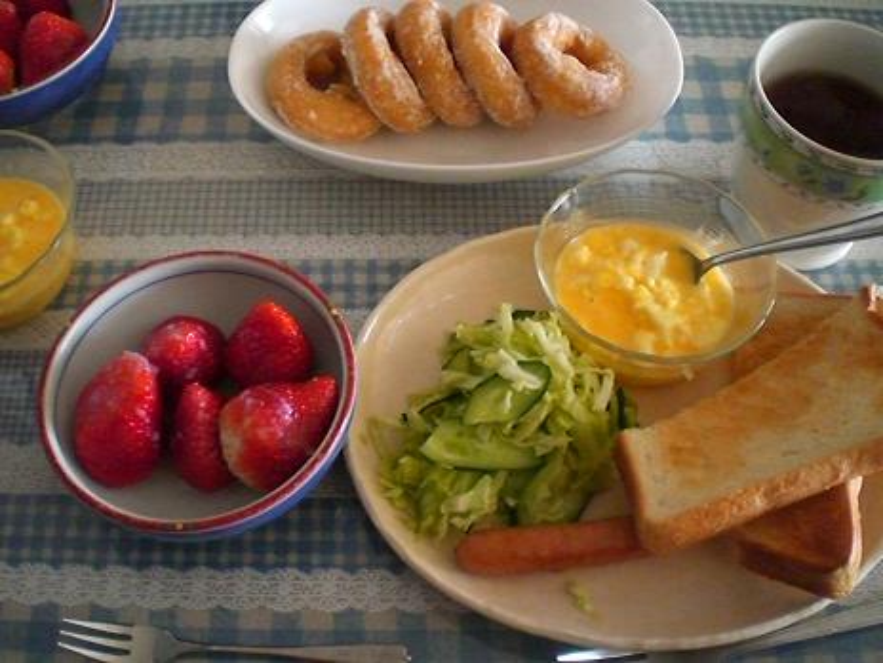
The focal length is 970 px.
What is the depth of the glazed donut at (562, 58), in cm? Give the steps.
Opposite edges: (514, 64), (624, 64)
Real size ~ 6.1 cm
Size in pixels = 624 - 514 = 110 px
Depth = focal length * real size / size in pixels = 970 * 6.1 / 110 = 53.8 cm
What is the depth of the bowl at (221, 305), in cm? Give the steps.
Opposite edges: (39, 393), (355, 393)
Real size ~ 14.4 cm
Size in pixels = 355 - 39 = 316 px
Depth = focal length * real size / size in pixels = 970 * 14.4 / 316 = 44.2 cm
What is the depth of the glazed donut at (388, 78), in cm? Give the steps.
Opposite edges: (358, 11), (415, 132)
Real size ~ 7.3 cm
Size in pixels = sqrt((415 - 358)**2 + (132 - 11)**2) = 134 px
Depth = focal length * real size / size in pixels = 970 * 7.3 / 134 = 52.8 cm
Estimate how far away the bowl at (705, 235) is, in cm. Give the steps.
Opposite edges: (535, 268), (777, 268)
Real size ~ 11.6 cm
Size in pixels = 777 - 535 = 242 px
Depth = focal length * real size / size in pixels = 970 * 11.6 / 242 = 46.5 cm
